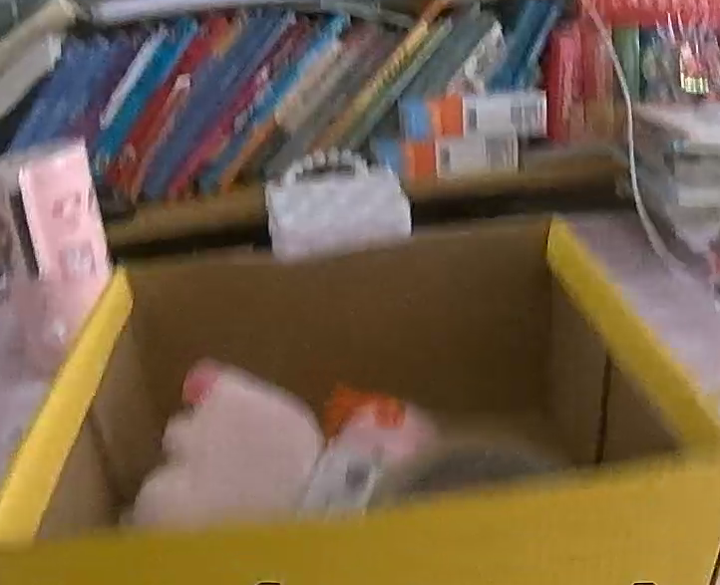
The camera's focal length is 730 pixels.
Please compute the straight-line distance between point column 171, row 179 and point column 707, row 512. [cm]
66.5cm
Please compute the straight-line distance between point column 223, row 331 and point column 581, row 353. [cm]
18.6cm
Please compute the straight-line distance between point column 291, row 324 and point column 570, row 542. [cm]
22.4cm
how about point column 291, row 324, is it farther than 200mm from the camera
yes
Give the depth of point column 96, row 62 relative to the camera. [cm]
70.8cm
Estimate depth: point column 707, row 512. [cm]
20.4cm
